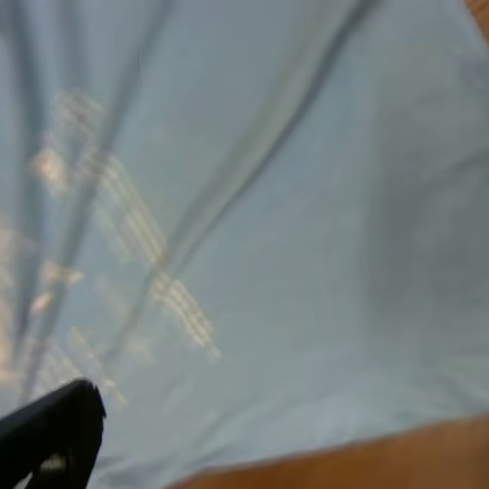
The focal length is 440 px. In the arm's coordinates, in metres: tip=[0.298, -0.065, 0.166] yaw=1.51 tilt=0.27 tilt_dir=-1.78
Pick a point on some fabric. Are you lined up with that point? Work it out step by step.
Fabric: at (227, 212)
Going straight down, the gripper lands at: (389, 193)
Gap right in the picture ≈ -0.101 m
Gap up in the picture ≈ -0.021 m
Picture right, in the arm's axes = (cos(yaw), sin(yaw)) = (cos(1.51), sin(1.51)) = (0.061, 0.998)
Picture up, in the arm's axes = (-sin(yaw), cos(yaw)) = (-0.998, 0.061)
Move = gap right · picture right + gap up · picture up = -0.101 · (0.061, 0.998) + (-0.021) · (-0.998, 0.061) = (0.015, -0.102) m
Goal = tip + move = (0.298, -0.065) + (0.015, -0.102) = (0.313, -0.167) m
Distance to move = √(0.015² + (-0.102)²) = 0.103 m
Lined up (within 0.02 m)? 0.103 ≥ 0.02, so no
